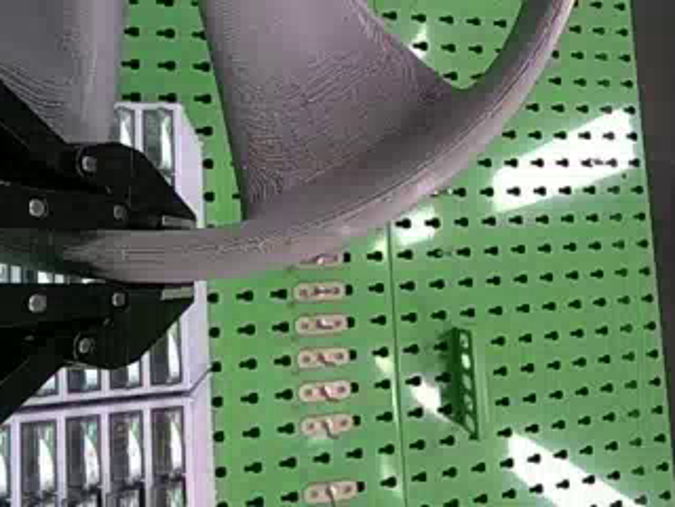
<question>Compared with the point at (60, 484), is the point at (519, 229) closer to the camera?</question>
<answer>No</answer>
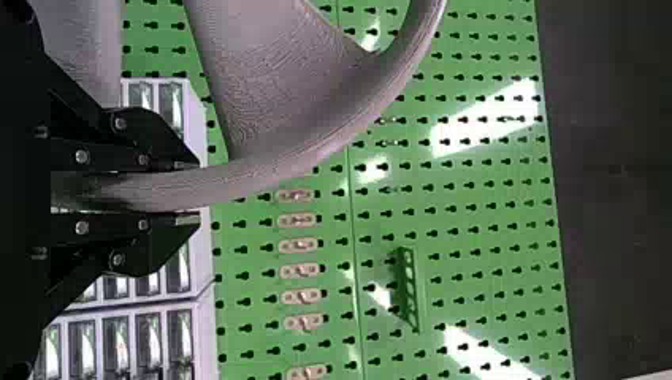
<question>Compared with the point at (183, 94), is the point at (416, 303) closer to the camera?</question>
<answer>No</answer>
